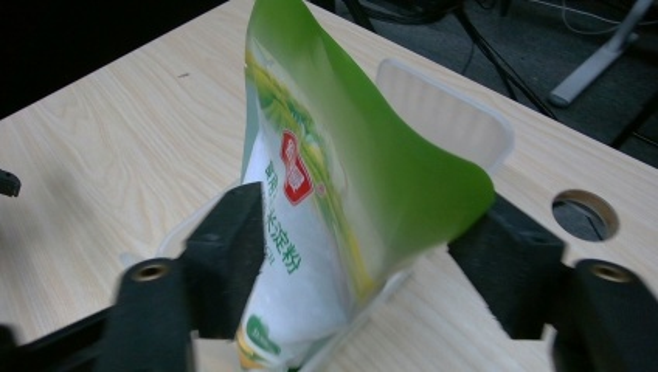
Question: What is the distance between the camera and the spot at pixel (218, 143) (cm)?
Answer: Roughly 35.8 centimetres.

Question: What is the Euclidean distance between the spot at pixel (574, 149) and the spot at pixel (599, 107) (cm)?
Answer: My estimate is 110.9 centimetres.

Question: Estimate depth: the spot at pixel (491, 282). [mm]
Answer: I'd say 80 millimetres.

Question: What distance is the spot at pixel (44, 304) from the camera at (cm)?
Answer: 27.7 centimetres from the camera.

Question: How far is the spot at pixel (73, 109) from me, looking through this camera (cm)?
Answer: Approximately 41.3 centimetres.

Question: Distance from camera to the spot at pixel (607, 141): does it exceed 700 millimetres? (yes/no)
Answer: Yes

